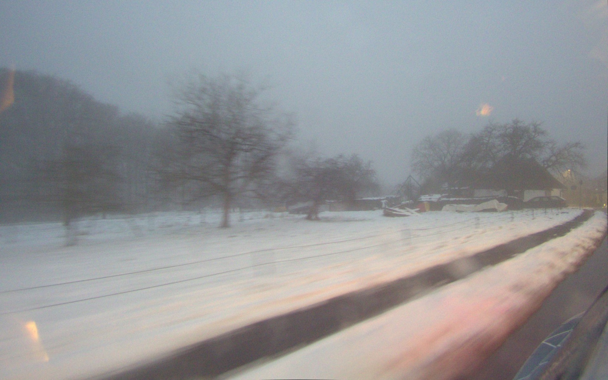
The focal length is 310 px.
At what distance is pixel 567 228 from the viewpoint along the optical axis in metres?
11.4

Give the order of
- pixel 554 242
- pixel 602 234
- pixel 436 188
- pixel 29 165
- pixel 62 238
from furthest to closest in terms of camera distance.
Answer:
pixel 436 188
pixel 62 238
pixel 29 165
pixel 602 234
pixel 554 242

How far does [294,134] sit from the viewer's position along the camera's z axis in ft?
57.2

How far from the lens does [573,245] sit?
24.7 feet

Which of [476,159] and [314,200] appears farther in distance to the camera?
[476,159]

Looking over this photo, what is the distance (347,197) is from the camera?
74.3ft

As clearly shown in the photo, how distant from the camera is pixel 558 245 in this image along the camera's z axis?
729 centimetres

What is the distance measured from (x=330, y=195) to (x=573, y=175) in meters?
24.5

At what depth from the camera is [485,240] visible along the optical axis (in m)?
7.76

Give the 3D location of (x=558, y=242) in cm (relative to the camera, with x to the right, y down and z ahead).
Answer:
(613, 128, 744)

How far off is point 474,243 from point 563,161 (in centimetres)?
3156

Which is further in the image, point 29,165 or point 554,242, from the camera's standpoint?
point 29,165

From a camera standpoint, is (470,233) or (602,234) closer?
(470,233)

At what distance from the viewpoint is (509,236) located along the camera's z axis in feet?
28.8

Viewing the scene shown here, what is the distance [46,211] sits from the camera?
11100 mm

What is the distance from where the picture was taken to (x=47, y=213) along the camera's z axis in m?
11.6

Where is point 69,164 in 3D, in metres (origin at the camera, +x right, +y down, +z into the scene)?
(-8.81, -0.81, 12.02)

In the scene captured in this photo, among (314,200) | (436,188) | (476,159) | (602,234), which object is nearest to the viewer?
(602,234)

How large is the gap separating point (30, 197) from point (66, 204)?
1.17 m

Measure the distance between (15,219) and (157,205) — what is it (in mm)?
5805

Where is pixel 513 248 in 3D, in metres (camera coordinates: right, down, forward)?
(5.03, 1.40, 7.40)

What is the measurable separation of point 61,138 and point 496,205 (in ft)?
109

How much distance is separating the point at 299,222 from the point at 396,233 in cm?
1137
